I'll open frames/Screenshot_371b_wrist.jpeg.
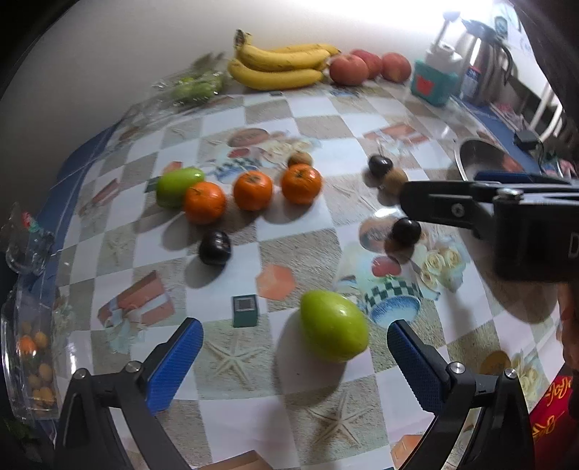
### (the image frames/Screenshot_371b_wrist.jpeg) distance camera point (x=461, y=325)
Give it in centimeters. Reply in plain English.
14.4cm or so.

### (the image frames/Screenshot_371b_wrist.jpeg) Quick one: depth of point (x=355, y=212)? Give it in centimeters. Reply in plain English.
19.6cm from the camera.

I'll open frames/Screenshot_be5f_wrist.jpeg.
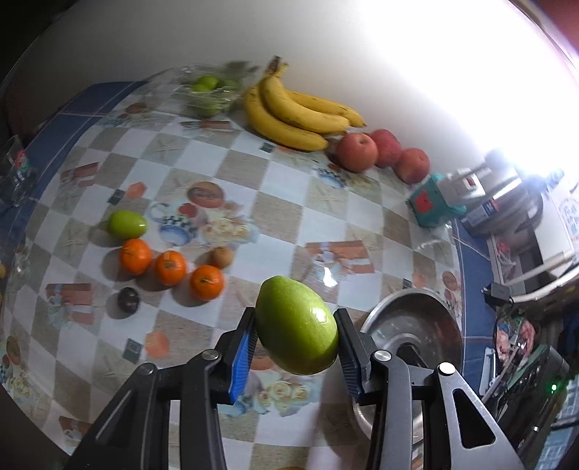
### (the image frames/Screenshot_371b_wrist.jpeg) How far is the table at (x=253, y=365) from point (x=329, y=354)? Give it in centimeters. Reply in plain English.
Somewhere around 5.9cm.

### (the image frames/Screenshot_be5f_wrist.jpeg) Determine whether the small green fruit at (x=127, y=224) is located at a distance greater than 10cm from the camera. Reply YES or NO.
YES

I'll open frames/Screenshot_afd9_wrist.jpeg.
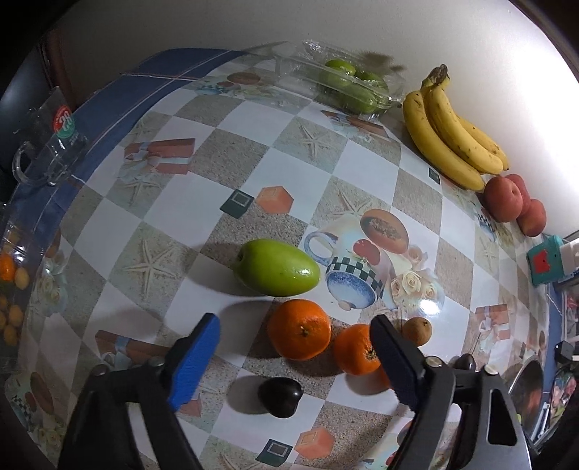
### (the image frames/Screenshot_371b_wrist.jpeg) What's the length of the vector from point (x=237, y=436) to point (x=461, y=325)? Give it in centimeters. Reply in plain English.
approx 20.2cm

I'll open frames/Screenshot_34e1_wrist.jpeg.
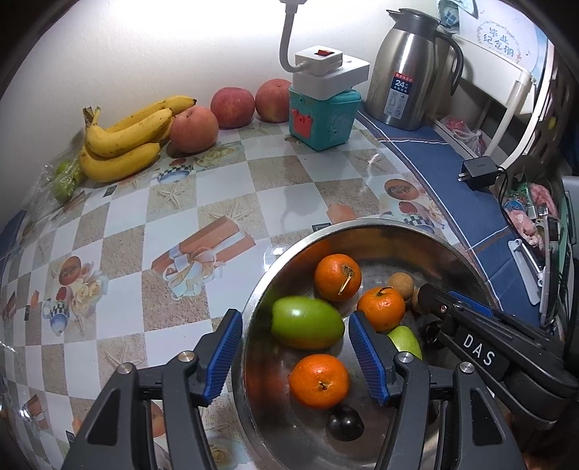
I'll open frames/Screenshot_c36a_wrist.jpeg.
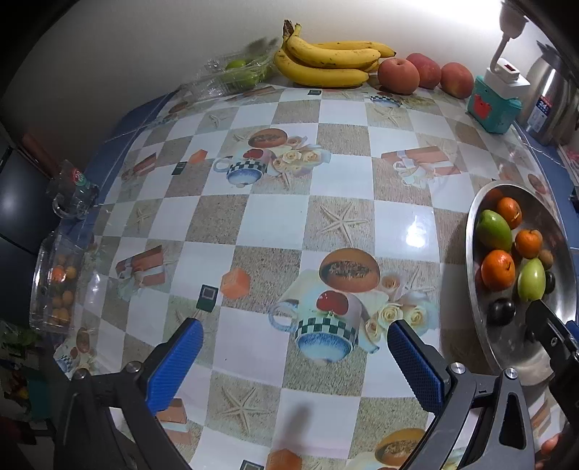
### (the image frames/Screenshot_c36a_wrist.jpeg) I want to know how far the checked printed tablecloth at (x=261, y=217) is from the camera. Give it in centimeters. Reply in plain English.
22.4cm or so.

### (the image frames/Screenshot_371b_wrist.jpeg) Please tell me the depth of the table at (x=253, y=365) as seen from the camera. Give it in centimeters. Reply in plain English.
About 14.4cm from the camera.

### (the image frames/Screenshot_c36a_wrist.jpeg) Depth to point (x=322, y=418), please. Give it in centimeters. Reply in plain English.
I'd estimate 14.8cm.

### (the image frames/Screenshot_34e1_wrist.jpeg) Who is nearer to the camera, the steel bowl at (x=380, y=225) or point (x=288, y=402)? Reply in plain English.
Point (x=288, y=402) is nearer the lens.

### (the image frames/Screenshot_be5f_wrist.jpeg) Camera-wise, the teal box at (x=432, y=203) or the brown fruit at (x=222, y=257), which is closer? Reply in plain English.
The brown fruit is closer to the camera.

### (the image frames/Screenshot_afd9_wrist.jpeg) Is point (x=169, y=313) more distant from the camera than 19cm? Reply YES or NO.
NO

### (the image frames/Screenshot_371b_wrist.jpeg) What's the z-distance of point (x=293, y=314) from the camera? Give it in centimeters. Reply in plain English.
Roughly 15.9cm.

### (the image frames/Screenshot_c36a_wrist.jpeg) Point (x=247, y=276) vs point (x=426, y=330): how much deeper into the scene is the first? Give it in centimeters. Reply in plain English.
The gap is 4.3cm.

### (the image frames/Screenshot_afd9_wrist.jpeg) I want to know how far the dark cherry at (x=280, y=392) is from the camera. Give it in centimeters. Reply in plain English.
11.9cm from the camera.

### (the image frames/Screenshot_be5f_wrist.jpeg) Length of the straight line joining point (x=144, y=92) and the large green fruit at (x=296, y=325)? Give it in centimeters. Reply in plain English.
56.5cm

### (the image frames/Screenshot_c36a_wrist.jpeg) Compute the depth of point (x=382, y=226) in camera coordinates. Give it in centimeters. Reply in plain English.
20.0cm from the camera.

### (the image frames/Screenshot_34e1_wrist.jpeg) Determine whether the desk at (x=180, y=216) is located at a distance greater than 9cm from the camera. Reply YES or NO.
YES

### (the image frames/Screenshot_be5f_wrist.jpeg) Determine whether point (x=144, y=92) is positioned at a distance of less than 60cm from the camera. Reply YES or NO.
YES

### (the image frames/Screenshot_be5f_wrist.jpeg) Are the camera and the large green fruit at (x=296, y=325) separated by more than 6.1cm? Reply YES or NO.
YES

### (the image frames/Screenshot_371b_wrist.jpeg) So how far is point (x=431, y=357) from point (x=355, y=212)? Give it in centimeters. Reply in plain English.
Around 15.0cm.

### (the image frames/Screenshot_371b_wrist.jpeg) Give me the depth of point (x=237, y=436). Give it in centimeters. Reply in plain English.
Point (x=237, y=436) sits about 11.9cm away.

